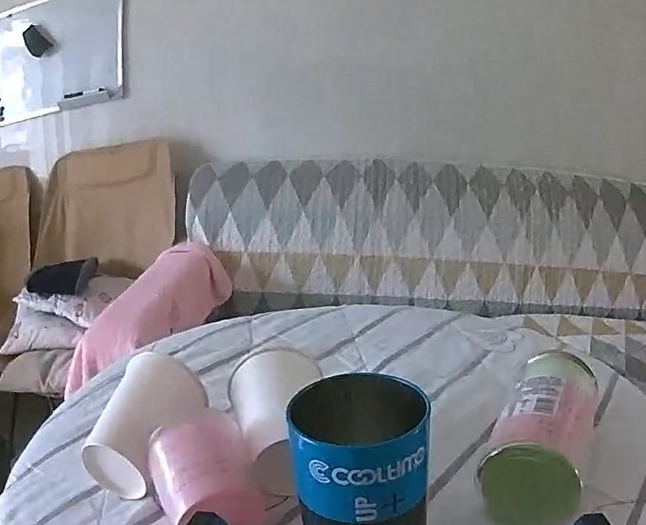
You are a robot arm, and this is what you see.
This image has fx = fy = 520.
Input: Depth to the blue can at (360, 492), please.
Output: 0.20 m
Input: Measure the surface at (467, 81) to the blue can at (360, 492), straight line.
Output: 1.53 m
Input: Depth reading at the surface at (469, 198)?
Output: 1.45 m
